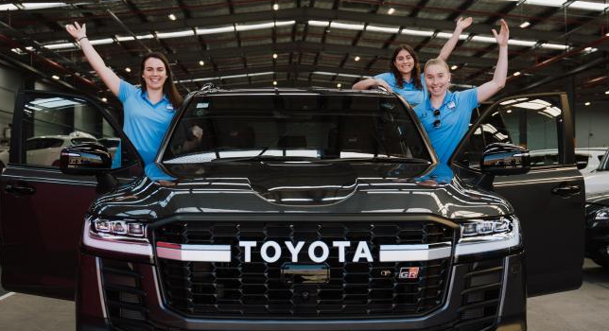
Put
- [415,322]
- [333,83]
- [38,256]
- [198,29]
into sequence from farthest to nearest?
[333,83] → [198,29] → [38,256] → [415,322]

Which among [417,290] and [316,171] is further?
[316,171]

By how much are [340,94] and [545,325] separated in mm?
2349

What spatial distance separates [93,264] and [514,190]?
209 cm

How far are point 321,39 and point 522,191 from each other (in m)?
21.2

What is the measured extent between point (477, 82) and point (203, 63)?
12.3 m

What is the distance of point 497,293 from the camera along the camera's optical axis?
85.5 inches

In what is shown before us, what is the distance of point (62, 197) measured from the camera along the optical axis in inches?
124

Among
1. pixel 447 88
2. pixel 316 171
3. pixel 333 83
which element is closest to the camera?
pixel 316 171

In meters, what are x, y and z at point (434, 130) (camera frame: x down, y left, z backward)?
(-0.21, -0.81, -3.85)

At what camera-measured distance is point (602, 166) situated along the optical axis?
7451mm

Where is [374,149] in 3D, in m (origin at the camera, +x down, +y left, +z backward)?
(-0.07, -0.34, -2.96)

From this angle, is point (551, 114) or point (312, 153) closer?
point (312, 153)

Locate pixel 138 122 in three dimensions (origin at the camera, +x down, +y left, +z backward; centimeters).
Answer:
(-26, 101, -377)

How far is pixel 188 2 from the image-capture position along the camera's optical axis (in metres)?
17.2

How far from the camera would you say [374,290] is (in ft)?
6.75

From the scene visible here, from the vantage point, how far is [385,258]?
6.68ft

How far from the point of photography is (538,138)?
400cm

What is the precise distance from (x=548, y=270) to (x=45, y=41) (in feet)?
59.1

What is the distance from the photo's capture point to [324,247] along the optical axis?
2006 millimetres

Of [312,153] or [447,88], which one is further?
[447,88]

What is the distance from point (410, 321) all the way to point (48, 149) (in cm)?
443

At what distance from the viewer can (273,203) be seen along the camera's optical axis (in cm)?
207
